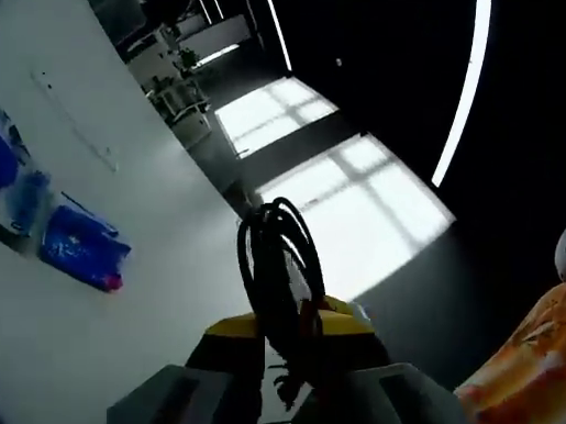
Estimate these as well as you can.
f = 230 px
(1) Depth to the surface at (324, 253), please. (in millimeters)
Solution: 2390 millimeters.
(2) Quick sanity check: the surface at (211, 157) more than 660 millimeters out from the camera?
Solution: Yes.
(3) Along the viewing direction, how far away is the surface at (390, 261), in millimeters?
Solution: 2152 millimeters.
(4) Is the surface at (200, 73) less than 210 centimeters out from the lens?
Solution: No.
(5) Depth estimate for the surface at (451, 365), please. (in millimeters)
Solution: 1415 millimeters.
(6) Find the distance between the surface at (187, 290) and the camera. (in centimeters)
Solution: 43.3 centimeters.
